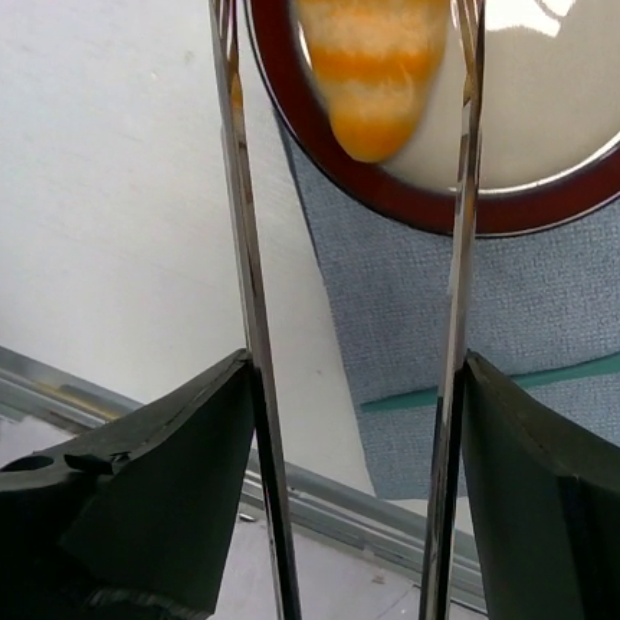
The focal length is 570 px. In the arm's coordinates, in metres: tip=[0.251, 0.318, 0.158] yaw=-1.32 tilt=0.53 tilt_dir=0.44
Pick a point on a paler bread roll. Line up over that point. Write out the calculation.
Paler bread roll: at (373, 3)
Where the gripper would land: (401, 232)
Gap right in the picture ≈ -0.009 m
Gap up in the picture ≈ 0.097 m
Picture right, in the arm's axes = (cos(yaw), sin(yaw)) = (cos(-1.32), sin(-1.32)) = (0.248, -0.969)
Picture up, in the arm's axes = (-sin(yaw), cos(yaw)) = (0.969, 0.248)
Move = gap right × picture right + gap up × picture up = -0.009 × (0.248, -0.969) + 0.097 × (0.969, 0.248) = (0.092, 0.033) m
Goal = tip + move = (0.251, 0.318) + (0.092, 0.033) = (0.343, 0.351) m
Length of the move = √(0.092² + 0.033²) = 0.098 m
Lined up before the move (within 0.02 m)? 0.098 ≥ 0.02, so no
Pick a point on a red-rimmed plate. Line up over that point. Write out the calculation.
Red-rimmed plate: at (613, 43)
Where the gripper would land: (401, 232)
Gap right in the picture ≈ 0.089 m
Gap up in the picture ≈ 0.087 m
Picture right, in the arm's axes = (cos(yaw), sin(yaw)) = (cos(-1.32), sin(-1.32)) = (0.248, -0.969)
Picture up, in the arm's axes = (-sin(yaw), cos(yaw)) = (0.969, 0.248)
Move = gap right × picture right + gap up × picture up = 0.089 × (0.248, -0.969) + 0.087 × (0.969, 0.248) = (0.106, -0.065) m
Goal = tip + move = (0.251, 0.318) + (0.106, -0.065) = (0.357, 0.253) m
Length of the move = √(0.106² + (-0.065)²) = 0.124 m
Lined up before the move (within 0.02 m)? 0.124 ≥ 0.02, so no
